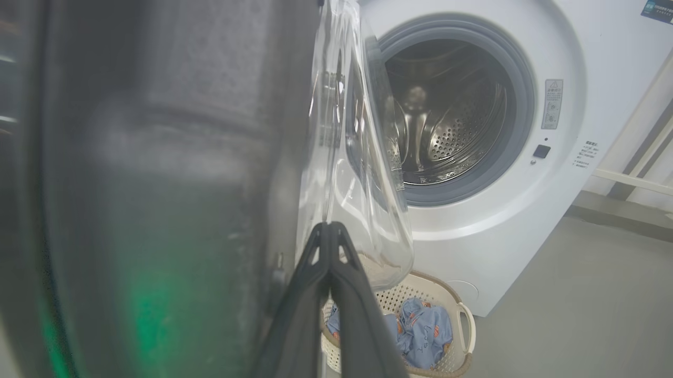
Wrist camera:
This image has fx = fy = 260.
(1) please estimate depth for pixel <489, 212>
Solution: roughly 0.50 m
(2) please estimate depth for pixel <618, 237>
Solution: roughly 1.06 m
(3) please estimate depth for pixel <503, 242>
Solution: roughly 0.51 m
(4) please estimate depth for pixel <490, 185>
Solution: roughly 0.48 m
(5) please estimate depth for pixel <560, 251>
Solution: roughly 0.93 m
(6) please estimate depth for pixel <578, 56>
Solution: roughly 0.35 m
